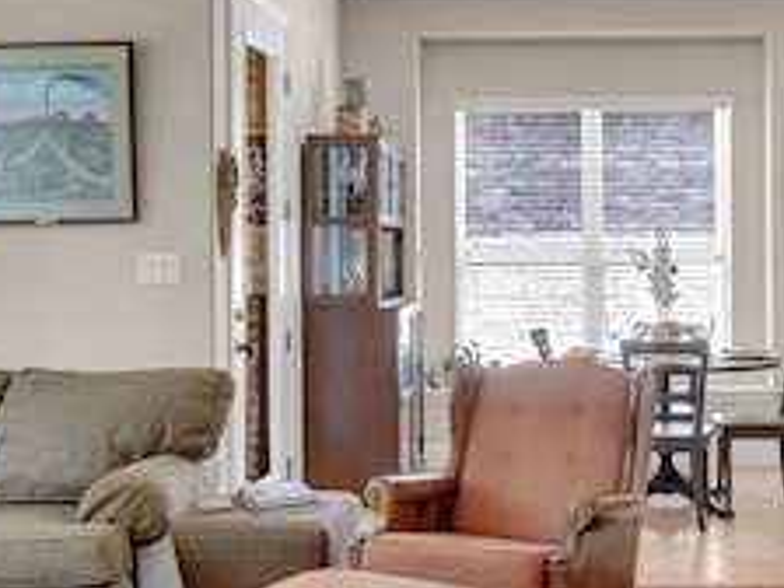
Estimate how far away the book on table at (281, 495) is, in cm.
396.8
